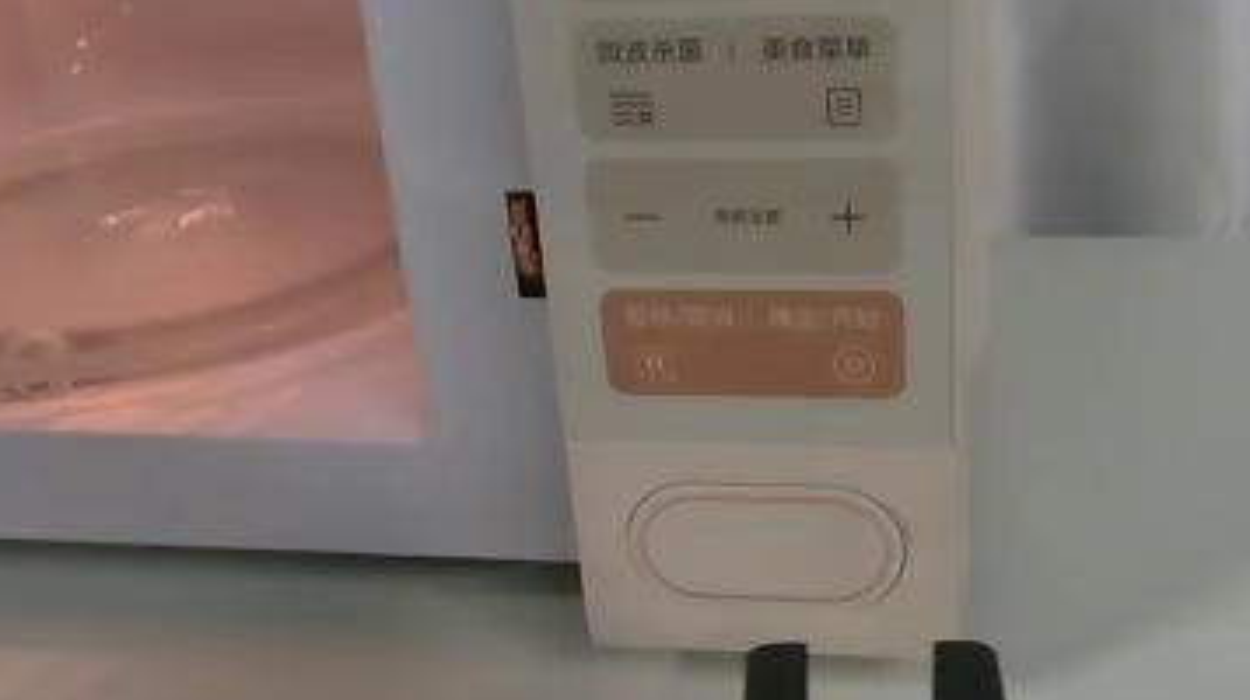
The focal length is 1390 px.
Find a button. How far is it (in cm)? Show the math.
Location: (761, 544)
Endpoints: (632, 544), (905, 544)
Span in the image = 905 - 632 = 273 px
True span ≈ 5.7 cm
Distance = focal length × true span / span in the image = 1390 × 5.7 / 273 = 29.0 cm
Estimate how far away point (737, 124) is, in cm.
25.1
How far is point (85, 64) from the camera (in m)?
0.582
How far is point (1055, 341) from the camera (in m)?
0.453
